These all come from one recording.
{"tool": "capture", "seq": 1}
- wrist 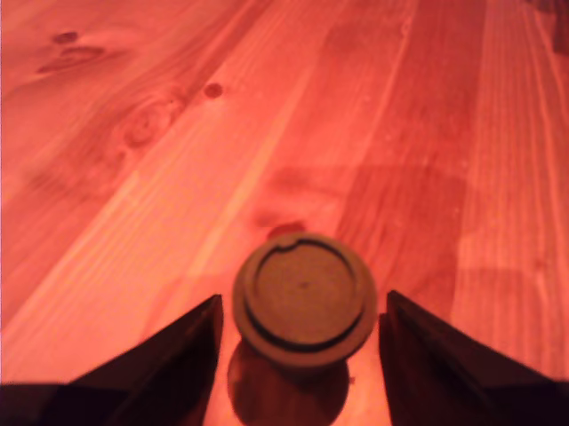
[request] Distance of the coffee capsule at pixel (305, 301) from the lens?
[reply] approximately 9.4cm
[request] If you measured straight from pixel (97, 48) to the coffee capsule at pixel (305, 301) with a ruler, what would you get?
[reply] approximately 22.0cm
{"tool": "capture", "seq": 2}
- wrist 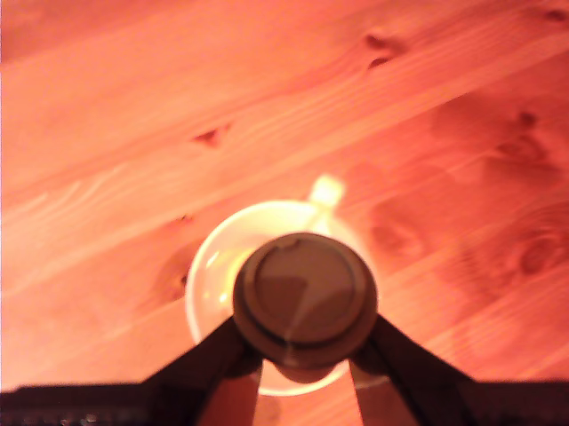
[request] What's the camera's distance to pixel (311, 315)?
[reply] approximately 9.1cm
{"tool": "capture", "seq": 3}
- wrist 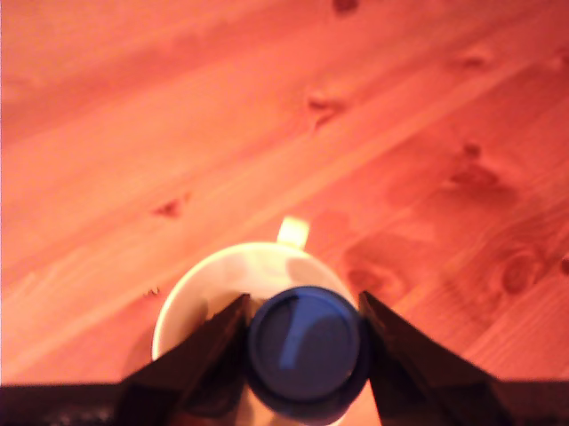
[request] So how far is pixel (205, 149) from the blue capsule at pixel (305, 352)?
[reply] approximately 21.2cm
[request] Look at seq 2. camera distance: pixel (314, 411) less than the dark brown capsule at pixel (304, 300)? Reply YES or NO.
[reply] NO
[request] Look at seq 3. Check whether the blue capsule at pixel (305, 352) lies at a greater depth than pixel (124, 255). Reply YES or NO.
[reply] NO
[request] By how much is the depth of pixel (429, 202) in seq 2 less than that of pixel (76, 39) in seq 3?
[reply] 4.7cm
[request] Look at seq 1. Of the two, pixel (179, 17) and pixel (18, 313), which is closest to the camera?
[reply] pixel (18, 313)
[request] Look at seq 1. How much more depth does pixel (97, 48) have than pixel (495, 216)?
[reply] approximately 7.5cm
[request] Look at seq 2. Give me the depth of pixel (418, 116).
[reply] approximately 29.4cm
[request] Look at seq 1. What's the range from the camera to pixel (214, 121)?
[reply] approximately 19.8cm
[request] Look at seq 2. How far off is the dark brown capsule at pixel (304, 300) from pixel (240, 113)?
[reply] approximately 20.7cm
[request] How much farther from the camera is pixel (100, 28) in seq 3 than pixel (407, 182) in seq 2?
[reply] 5.4cm
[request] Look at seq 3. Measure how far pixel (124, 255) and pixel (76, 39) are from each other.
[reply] approximately 19.8cm
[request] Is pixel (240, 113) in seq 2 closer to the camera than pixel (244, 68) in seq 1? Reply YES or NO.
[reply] NO
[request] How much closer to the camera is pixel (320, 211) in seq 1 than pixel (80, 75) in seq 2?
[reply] 10.3cm
